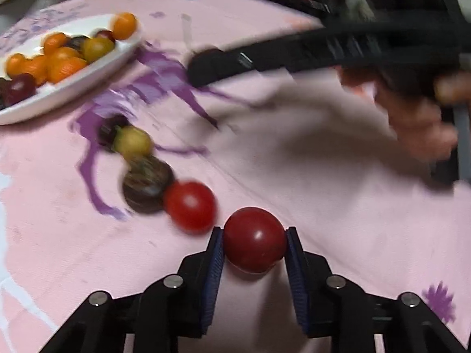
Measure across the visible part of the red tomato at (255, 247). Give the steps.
True size ≈ 3.3 cm
Edge pixels: (255, 207), (255, 274)
Apparent size = 274 - 207 = 67 px
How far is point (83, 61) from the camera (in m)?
0.187
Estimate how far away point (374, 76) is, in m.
0.133
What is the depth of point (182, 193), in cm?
12.8
